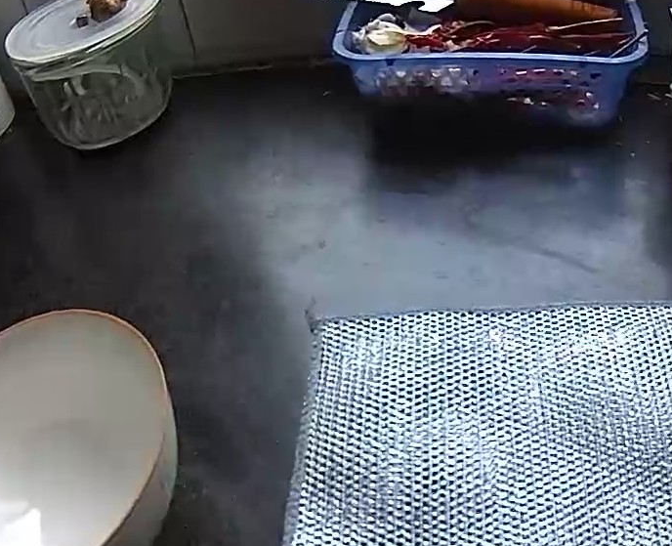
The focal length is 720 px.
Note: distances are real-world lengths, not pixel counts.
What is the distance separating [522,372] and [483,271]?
0.197 feet

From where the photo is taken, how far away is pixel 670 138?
37.7 cm

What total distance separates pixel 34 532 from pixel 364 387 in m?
0.14

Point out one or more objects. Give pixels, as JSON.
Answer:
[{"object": "silver mesh cleaning cloth", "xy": [529, 541]}]

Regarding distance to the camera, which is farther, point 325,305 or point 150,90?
point 150,90

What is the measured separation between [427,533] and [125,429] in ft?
0.38

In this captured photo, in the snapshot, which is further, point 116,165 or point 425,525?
point 116,165

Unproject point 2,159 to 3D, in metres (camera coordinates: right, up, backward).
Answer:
(-0.242, 0.090, -0.488)

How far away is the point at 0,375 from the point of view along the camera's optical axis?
26.6cm

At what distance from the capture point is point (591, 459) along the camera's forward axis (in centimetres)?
25.3

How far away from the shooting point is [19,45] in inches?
16.36

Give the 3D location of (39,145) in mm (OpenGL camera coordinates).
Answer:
(-211, 97, -487)

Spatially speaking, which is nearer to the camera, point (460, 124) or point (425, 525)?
point (425, 525)

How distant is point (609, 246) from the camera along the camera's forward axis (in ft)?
1.07

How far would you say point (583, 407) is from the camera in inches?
10.60

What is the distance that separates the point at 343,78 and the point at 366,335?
0.21 meters

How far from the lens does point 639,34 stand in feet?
1.14

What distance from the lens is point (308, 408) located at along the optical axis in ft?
0.96
